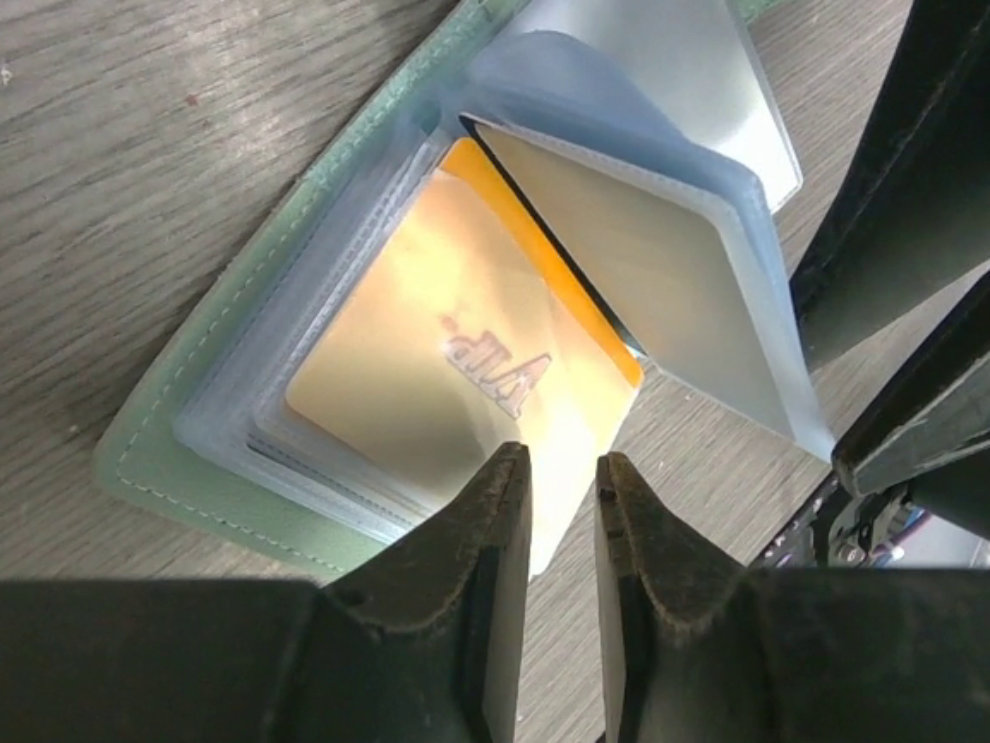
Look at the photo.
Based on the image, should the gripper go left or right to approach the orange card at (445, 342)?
left
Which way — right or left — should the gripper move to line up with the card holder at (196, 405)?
left
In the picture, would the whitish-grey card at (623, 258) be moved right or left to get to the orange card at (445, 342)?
left
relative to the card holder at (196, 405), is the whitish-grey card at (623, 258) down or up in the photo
up
